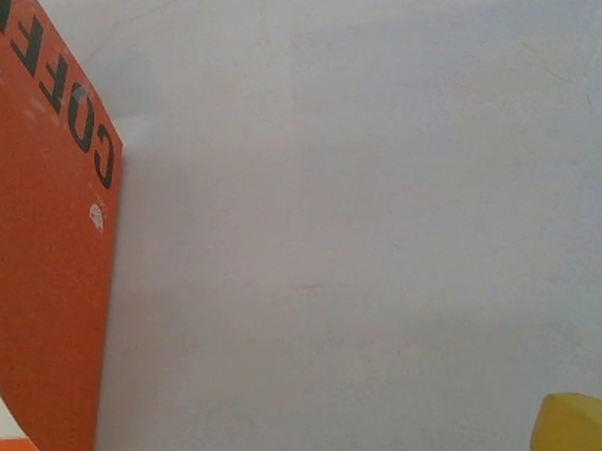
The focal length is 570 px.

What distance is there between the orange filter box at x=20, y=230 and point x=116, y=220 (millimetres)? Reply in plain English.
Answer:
Somewhere around 74 mm.
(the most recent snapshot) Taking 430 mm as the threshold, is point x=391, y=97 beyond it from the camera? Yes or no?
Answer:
no
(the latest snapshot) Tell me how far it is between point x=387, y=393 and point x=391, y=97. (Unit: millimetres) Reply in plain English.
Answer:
Roughly 128 mm.
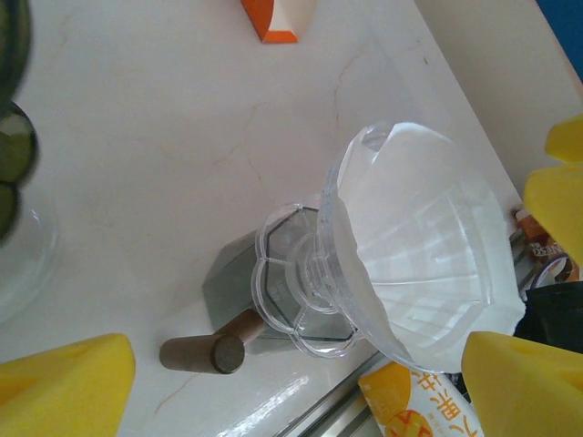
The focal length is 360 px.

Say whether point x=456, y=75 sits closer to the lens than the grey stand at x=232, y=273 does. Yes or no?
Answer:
no
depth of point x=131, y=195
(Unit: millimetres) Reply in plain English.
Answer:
Depth: 267 mm.
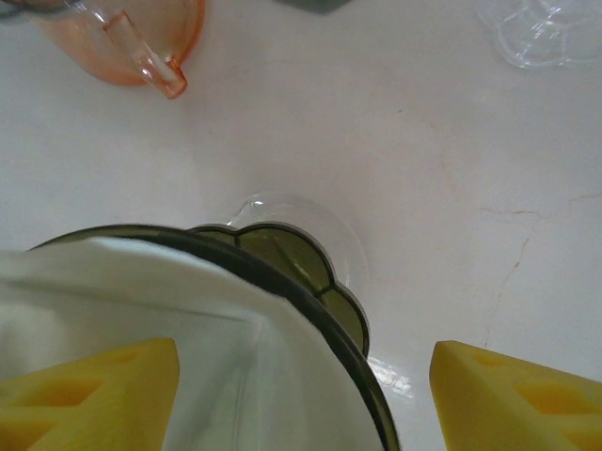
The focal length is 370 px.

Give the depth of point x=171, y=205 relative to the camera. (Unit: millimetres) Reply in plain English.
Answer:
I'd estimate 266 mm.
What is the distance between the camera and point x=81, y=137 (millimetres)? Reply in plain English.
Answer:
Around 270 mm.
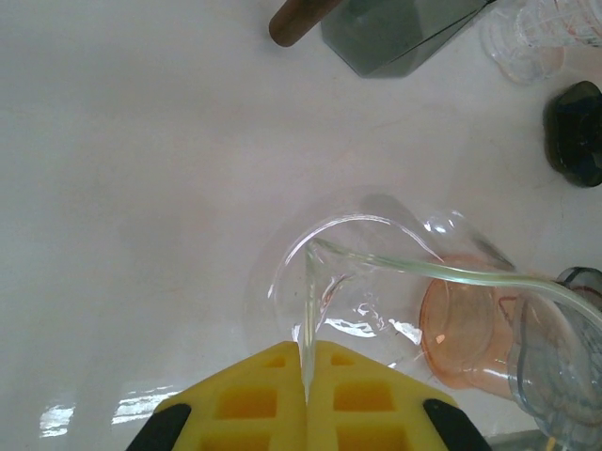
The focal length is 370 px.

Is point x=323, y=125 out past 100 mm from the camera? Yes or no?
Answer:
yes
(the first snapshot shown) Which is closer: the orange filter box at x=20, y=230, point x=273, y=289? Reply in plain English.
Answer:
the orange filter box at x=20, y=230
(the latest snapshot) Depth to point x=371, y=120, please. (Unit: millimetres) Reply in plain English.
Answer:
Approximately 265 mm.
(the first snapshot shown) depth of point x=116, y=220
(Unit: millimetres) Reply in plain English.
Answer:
About 206 mm.
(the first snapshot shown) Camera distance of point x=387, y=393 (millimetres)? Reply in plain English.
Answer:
That's 165 mm.
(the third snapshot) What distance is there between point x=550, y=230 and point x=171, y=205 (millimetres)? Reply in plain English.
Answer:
Approximately 256 mm.
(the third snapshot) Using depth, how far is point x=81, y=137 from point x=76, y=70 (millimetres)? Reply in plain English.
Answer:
roughly 48 mm
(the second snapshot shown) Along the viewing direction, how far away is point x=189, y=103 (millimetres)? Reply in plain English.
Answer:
318 mm.
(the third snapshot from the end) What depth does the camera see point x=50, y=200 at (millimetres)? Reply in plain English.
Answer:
Roughly 239 mm from the viewpoint.
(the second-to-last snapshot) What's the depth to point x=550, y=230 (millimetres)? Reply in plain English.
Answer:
The camera is 236 mm from point x=550, y=230.
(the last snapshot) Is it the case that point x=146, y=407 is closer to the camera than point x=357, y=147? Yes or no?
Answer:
yes
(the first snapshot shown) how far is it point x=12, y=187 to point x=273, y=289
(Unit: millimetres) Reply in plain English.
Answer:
88 mm or so.
